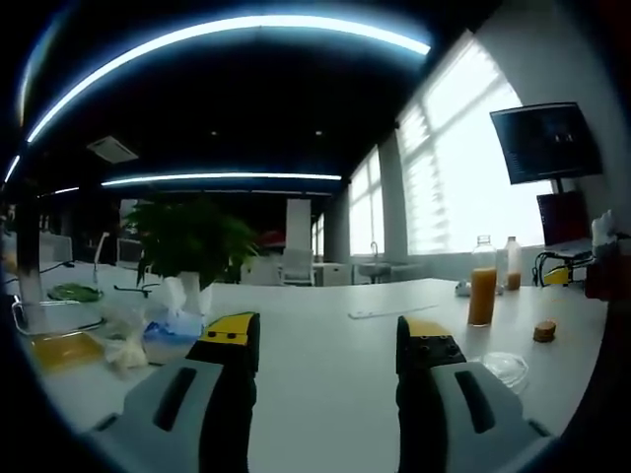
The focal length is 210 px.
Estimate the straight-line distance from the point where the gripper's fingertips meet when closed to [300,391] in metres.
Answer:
0.177

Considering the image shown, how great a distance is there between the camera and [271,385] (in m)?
0.207

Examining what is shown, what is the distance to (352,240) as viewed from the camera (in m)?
4.356

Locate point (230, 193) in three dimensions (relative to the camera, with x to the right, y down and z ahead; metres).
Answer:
(-2.382, -0.829, 4.993)

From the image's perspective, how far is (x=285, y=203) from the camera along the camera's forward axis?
5584 millimetres

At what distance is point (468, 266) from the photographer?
131.9 centimetres

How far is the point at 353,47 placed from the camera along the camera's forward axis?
148.9 cm

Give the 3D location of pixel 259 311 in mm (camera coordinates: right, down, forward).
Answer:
(-191, 264, 579)

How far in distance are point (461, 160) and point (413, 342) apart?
186.6cm

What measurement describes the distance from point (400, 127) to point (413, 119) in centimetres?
31.0

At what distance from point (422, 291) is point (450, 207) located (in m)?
1.109

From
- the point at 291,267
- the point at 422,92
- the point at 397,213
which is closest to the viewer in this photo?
the point at 422,92

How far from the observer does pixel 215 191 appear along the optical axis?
473.2 centimetres

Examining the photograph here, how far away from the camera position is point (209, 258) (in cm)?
41.2

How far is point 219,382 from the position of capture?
0.051 meters

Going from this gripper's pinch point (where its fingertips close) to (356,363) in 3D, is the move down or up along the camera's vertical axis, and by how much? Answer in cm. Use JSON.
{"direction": "down", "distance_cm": 17.0}

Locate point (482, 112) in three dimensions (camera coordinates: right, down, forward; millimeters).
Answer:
(1261, -888, 1090)

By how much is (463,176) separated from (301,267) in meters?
2.394

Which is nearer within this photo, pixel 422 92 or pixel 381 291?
pixel 381 291

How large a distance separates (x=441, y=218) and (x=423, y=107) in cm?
127.2

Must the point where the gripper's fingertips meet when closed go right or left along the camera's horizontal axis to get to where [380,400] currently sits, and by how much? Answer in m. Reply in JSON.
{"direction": "right", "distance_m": 0.070}

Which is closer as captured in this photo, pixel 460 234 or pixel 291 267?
pixel 460 234

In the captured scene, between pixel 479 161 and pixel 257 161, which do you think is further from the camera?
pixel 257 161

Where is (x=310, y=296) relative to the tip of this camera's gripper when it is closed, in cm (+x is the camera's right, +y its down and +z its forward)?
(-5.0, 25.4, 74.2)

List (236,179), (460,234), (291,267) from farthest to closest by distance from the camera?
(236,179), (291,267), (460,234)

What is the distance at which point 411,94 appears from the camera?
2.021 metres

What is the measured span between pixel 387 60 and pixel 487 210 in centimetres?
177.2
